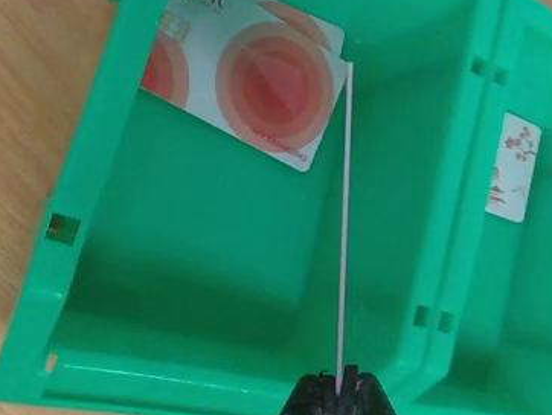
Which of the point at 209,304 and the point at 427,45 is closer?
the point at 427,45

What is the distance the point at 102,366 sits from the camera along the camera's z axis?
0.19 m

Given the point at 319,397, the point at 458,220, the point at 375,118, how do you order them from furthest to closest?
1. the point at 375,118
2. the point at 458,220
3. the point at 319,397

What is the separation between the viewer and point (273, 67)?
248 millimetres

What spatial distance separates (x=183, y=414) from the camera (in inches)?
8.18

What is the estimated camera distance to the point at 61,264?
149 mm

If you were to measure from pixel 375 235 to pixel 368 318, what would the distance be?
30mm

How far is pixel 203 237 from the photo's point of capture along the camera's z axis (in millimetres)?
243

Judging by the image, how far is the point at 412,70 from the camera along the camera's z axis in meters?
0.23

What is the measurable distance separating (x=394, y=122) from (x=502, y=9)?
0.184ft

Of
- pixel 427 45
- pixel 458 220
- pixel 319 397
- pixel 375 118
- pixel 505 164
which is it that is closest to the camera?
pixel 319 397

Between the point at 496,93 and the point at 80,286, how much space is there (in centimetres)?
16.5

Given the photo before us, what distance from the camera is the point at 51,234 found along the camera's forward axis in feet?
0.50

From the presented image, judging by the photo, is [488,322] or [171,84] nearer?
[171,84]

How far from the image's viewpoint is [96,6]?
22.8cm

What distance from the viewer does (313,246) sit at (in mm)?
260

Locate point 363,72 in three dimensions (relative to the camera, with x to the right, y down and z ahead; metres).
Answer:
(0.039, -0.060, 0.263)

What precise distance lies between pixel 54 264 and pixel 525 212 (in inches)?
9.73

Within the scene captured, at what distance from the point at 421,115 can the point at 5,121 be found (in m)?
0.15

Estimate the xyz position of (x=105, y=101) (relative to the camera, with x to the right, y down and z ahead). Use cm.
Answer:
(-4.3, -2.7, 15.6)

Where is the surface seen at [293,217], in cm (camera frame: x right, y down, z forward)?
(0.8, 0.4, 25.9)

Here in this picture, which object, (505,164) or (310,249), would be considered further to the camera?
(505,164)

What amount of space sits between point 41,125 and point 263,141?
0.08 metres
